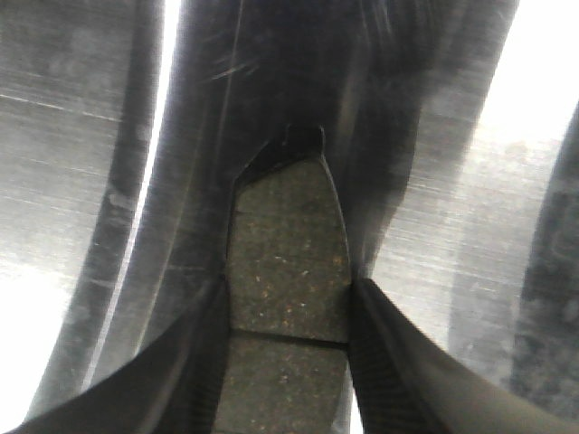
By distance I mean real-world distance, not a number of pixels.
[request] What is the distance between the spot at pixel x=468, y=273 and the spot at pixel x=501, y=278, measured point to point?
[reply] 1.1 cm
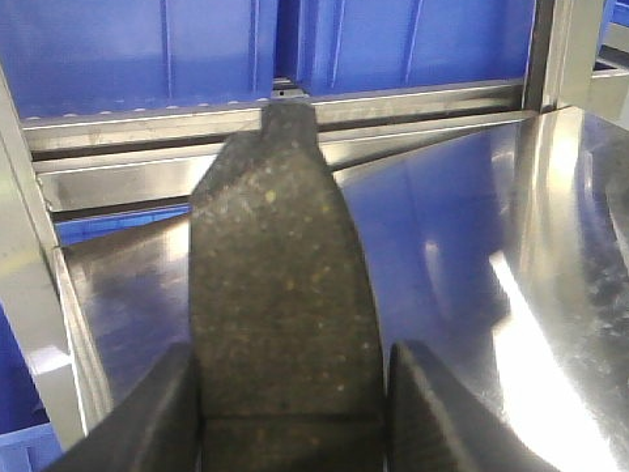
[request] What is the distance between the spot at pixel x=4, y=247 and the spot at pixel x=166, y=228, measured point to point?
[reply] 14.0 cm
